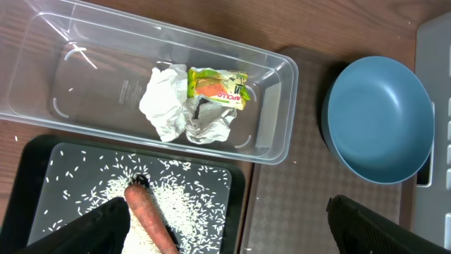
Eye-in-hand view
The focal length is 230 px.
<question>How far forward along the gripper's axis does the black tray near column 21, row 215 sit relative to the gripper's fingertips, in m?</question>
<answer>0.131</answer>
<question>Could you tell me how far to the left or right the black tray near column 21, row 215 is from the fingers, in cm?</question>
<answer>left: 25.2</answer>
